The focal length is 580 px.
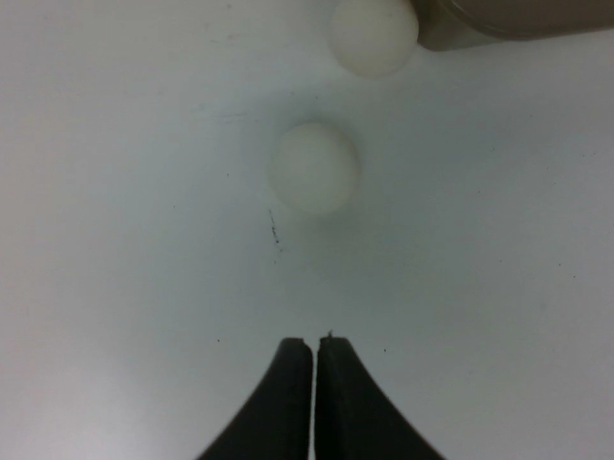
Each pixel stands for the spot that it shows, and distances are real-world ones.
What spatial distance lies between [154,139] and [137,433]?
12.7 centimetres

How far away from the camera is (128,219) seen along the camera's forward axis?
0.252 metres

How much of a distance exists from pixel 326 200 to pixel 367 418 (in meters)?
0.181

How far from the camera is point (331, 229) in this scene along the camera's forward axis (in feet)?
0.881

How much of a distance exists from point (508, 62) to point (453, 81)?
0.107 ft

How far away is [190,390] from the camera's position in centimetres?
24.6

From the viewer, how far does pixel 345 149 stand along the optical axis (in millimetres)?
268

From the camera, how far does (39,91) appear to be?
0.253m

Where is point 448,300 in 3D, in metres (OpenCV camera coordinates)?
(0.067, 0.034, 0.274)

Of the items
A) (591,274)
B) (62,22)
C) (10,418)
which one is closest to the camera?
(10,418)

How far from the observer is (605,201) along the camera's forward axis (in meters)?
0.298

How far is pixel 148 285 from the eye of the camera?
0.818 feet

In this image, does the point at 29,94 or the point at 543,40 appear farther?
the point at 543,40

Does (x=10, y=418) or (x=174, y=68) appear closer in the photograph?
(x=10, y=418)

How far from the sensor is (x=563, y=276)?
0.287 meters

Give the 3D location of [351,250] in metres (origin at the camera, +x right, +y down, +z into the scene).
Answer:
(0.021, 0.010, 0.269)

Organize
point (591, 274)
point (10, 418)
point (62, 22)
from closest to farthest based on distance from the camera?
point (10, 418), point (62, 22), point (591, 274)

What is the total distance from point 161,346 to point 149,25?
14.6 centimetres

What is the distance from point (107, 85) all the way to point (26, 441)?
15.4 cm

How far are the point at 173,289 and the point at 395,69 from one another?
0.144 m

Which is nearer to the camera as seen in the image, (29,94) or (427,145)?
(29,94)

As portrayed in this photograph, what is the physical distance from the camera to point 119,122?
25.8 cm

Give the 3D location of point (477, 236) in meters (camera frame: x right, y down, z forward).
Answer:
(0.083, 0.003, 0.282)
